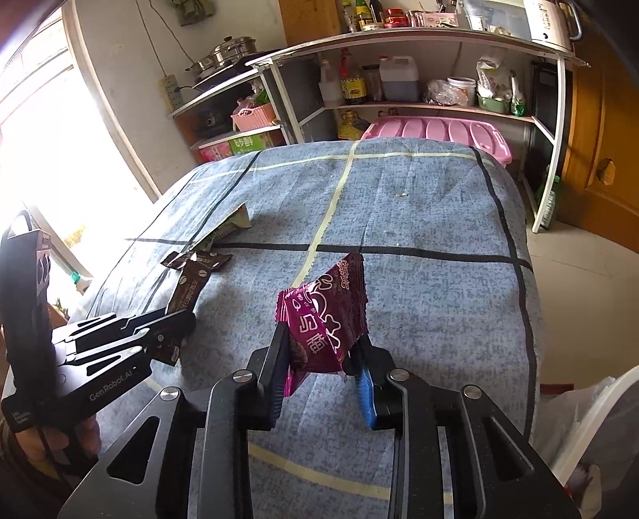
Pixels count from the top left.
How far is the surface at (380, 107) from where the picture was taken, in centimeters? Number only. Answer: 96.2
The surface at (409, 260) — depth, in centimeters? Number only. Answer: 16.6
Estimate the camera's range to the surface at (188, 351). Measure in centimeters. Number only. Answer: 16.7
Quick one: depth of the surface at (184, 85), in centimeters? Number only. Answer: 96.5
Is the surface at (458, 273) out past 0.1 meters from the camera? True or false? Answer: True
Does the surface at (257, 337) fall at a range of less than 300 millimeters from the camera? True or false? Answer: True
